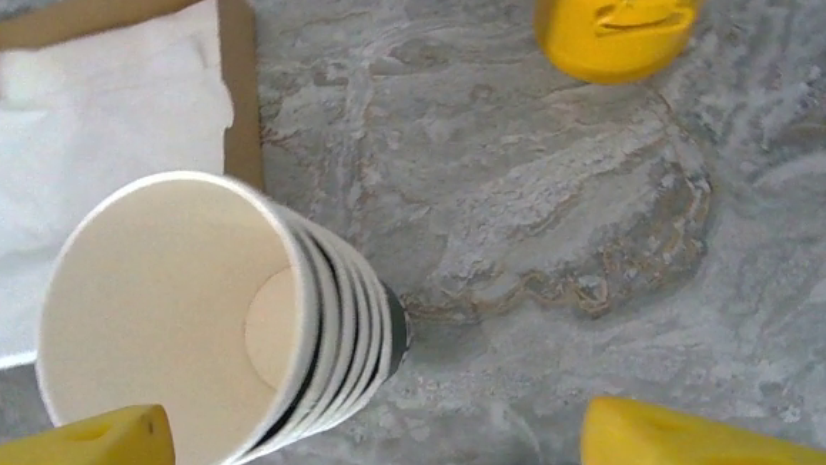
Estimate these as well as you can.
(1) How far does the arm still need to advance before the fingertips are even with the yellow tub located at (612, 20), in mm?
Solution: About 209 mm
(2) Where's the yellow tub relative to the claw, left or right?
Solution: Right
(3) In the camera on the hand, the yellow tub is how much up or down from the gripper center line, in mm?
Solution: 44 mm up
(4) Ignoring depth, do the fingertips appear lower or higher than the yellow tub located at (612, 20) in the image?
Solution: Lower
